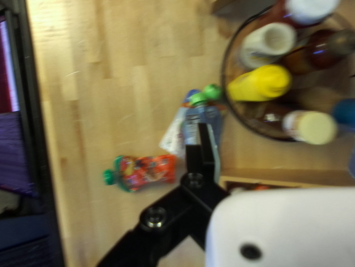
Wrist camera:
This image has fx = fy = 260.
- please estimate depth for the red pouch at x=149, y=170
Roughly is fine.
- Roughly 479 mm.
- From this vantage point, how far off is the surface at x=180, y=72? Roughly is fine.
- Roughly 491 mm.
- Which of these two is further from the camera: the surface at x=223, y=253, the surface at x=240, y=87?
- The surface at x=240, y=87.
